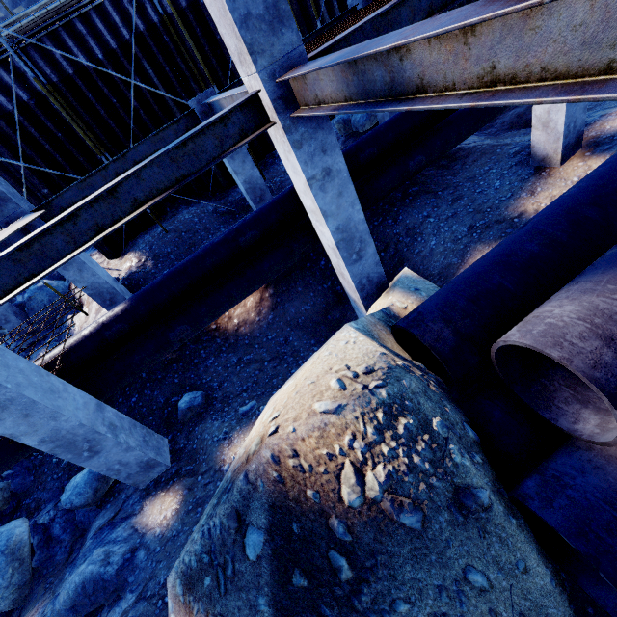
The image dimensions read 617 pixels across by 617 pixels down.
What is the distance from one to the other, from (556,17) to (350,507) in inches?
103

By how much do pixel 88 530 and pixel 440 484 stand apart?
7.09 m

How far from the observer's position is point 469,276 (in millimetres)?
3258

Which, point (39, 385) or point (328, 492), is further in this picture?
point (39, 385)

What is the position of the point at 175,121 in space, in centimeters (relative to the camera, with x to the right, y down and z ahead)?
(-319, -450, 743)

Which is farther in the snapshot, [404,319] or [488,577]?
[404,319]

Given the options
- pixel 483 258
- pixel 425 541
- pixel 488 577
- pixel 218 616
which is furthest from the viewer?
pixel 483 258

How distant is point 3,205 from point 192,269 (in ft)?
14.2

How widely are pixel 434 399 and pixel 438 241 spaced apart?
529cm

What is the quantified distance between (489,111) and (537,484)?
8.20 meters

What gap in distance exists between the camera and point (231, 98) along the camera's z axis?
5.54 metres

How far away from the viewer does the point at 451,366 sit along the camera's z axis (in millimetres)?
2875

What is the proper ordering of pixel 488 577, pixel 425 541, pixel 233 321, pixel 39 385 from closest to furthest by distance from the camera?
pixel 425 541 → pixel 488 577 → pixel 39 385 → pixel 233 321

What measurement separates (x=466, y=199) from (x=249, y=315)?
5993mm

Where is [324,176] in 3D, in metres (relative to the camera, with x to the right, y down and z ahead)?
(0.21, -1.77, 4.15)

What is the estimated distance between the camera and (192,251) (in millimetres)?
10477

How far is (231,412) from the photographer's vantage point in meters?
6.66

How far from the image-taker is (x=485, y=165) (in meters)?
7.47

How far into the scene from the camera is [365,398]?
198 centimetres

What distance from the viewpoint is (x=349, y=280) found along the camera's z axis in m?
5.33

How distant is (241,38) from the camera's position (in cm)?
310

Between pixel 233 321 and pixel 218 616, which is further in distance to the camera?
pixel 233 321

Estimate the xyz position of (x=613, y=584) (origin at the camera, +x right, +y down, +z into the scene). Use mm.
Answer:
(1803, 1632, 1823)
